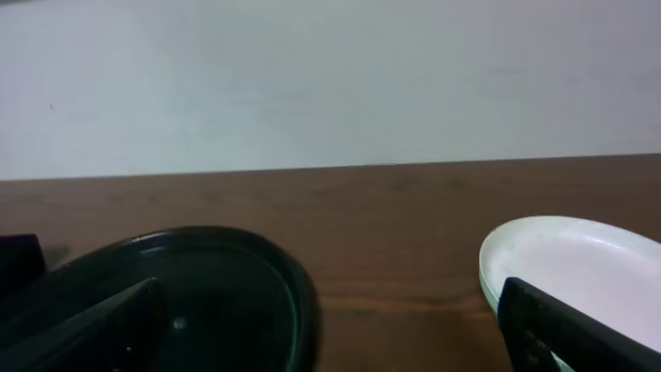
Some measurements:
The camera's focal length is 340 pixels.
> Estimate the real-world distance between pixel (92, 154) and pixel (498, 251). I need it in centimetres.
roughly 78.6 cm
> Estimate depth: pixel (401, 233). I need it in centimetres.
roughly 42.8 cm
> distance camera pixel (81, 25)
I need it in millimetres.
roughly 593 mm
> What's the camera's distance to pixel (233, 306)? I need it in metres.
roughly 0.343 m
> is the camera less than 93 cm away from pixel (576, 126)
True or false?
true
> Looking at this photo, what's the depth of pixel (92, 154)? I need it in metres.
roughly 0.714 m
